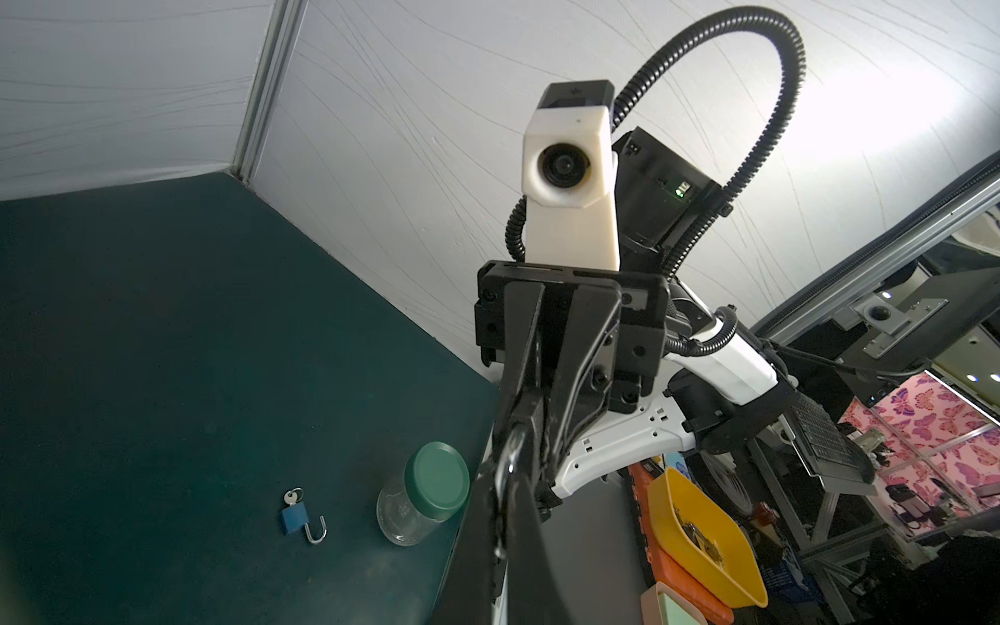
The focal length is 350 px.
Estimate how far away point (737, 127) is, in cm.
54.6
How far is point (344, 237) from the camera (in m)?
0.78
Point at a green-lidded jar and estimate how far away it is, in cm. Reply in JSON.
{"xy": [425, 493], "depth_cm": 40.1}
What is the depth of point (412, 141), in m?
0.67
